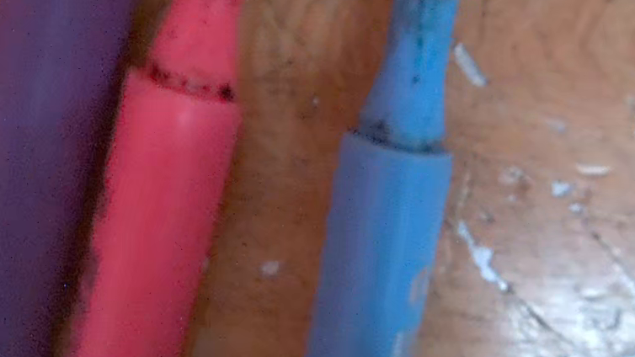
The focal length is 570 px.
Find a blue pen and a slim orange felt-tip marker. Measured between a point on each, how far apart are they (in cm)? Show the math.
Blue pen: pixel (392, 182), depth ≈ 6.9 cm
Slim orange felt-tip marker: pixel (178, 123), depth ≈ 6.9 cm
Difference in the image plane ≈ 2.7 cm
Depth difference = 6.9 − 6.9 = 0.0 cm
Total distance = √(difference in the image plane² + depth difference²) = √(2.7² + 0.0²) = 2.7 cm
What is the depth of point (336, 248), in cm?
7.4
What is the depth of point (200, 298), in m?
0.09
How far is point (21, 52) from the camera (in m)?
0.07
